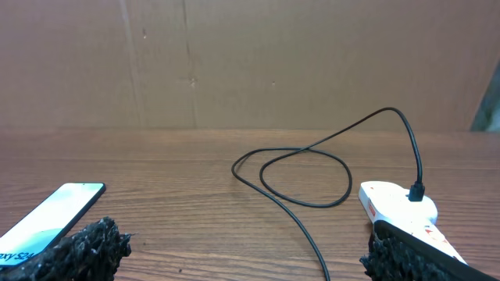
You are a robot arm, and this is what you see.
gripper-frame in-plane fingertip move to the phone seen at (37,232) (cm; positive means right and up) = -27.7, -17.7
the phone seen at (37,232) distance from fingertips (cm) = 37.2
